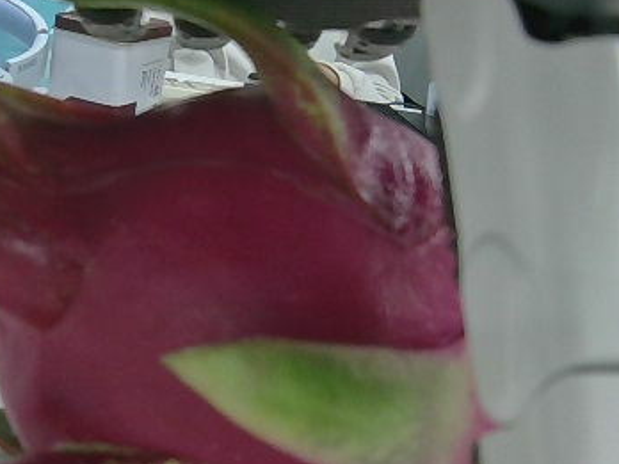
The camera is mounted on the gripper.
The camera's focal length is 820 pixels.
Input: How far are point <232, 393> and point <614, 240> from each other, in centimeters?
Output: 5.2 centimeters.
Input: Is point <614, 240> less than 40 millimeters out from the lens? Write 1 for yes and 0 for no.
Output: 0
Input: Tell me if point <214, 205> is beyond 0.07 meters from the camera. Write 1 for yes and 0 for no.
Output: 1
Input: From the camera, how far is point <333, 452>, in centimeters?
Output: 10.5 centimeters.
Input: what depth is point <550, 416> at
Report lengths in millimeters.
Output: 70 millimeters.
